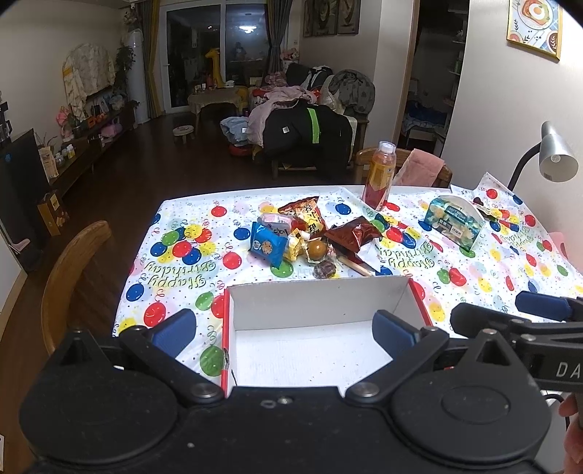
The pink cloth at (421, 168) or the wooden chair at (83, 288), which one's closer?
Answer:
The wooden chair
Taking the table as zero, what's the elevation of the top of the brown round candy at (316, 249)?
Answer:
0.026 m
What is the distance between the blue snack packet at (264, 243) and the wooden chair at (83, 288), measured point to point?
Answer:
0.493 m
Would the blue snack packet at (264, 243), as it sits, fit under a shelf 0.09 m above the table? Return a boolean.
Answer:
True
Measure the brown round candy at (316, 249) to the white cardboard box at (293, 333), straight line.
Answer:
0.188 m
